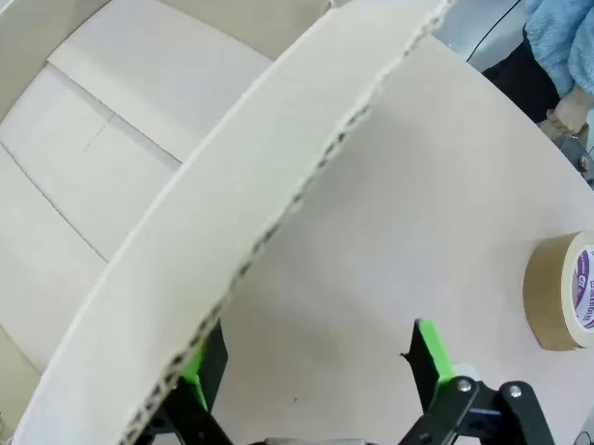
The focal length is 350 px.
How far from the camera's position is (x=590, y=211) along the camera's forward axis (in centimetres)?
30.1

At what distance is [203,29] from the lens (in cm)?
28.4

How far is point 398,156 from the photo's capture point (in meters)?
0.283

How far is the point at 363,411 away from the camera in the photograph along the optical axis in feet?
0.789

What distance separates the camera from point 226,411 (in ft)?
0.757

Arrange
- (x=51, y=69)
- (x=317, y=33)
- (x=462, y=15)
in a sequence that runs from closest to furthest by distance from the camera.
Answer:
(x=317, y=33), (x=51, y=69), (x=462, y=15)

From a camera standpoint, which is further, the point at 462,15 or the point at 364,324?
the point at 462,15

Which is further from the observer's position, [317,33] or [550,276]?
[550,276]

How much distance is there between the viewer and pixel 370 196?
27.4 cm

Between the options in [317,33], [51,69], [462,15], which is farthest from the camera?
[462,15]

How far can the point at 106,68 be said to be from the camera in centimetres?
26.8

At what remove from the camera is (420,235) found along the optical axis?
27.2 cm

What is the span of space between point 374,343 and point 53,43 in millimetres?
414

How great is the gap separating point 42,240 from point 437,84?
0.389m

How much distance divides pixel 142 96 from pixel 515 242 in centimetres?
36.5

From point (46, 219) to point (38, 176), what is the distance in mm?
43

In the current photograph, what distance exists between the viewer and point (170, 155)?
260mm

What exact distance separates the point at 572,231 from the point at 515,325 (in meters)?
0.134

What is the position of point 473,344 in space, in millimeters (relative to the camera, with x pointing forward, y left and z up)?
(259, -154, -105)

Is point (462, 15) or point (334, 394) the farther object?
point (462, 15)

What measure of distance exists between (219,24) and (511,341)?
1.301 ft

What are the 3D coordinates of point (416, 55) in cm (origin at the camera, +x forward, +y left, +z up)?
(30.7, -12.1, 17.0)

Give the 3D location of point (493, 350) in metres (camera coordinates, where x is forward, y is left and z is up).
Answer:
(0.260, -0.176, -0.114)
